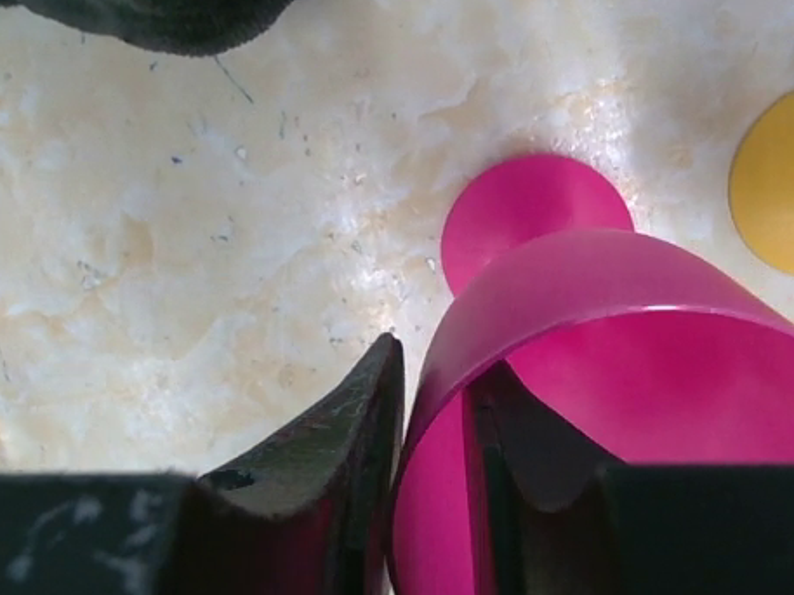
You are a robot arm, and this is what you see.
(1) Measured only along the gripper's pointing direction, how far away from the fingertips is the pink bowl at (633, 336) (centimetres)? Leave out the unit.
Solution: 2.0
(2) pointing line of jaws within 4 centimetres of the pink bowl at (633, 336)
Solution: No
